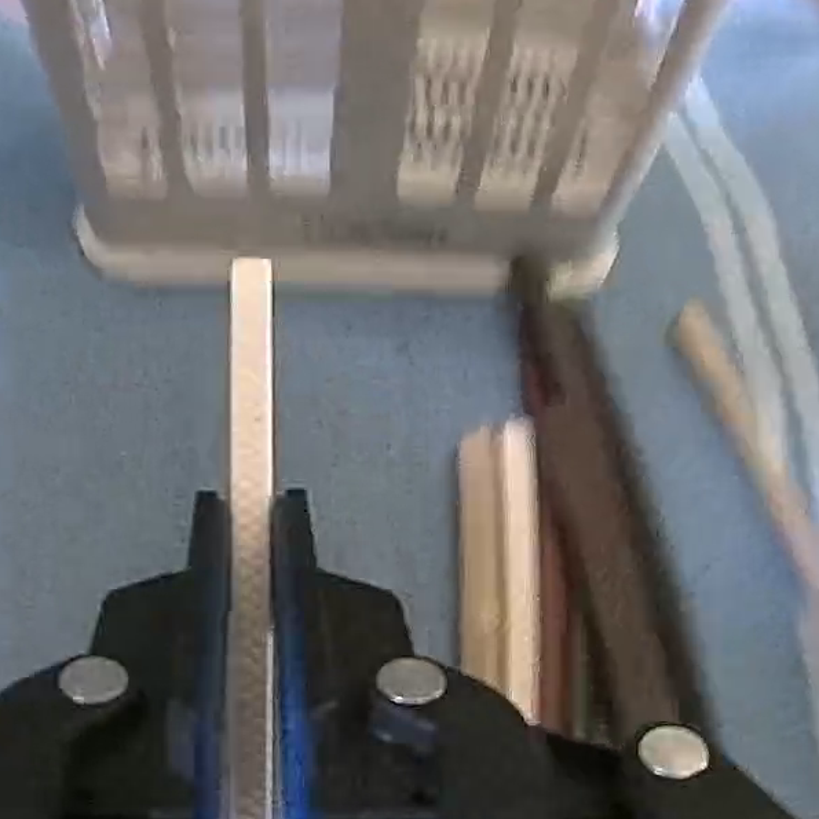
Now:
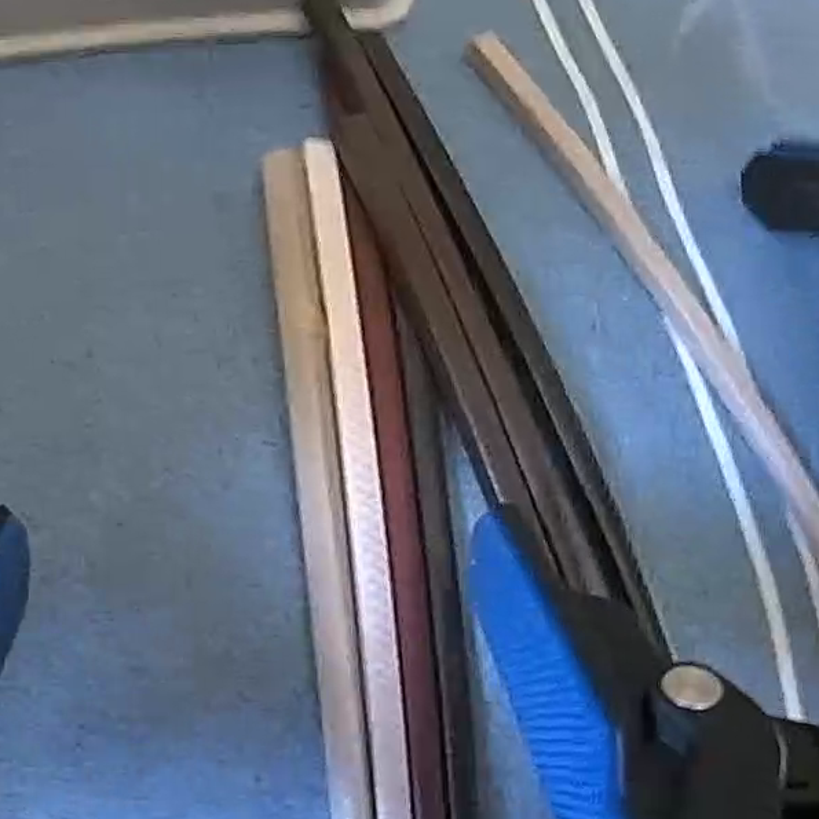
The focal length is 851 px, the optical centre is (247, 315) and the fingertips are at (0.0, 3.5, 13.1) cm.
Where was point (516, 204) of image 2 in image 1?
[694, 497]
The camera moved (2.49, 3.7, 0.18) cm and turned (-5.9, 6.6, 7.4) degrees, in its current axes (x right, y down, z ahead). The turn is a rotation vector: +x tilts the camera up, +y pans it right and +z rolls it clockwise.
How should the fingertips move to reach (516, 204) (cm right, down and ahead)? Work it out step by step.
Same point in image 1: (694, 497)
Lens distortion: too large to triangulate
Estimated depth ≈ 16.5 cm
Right of the camera ≈ 5.4 cm
Down from the camera ≈ -2.3 cm
From the fingertips = (right, down, depth) - fingertips = (5.4, -2.3, 16.5) - (0.0, 3.5, 13.1) = (5.4, -5.8, 3.4) cm
Between the fingers? no
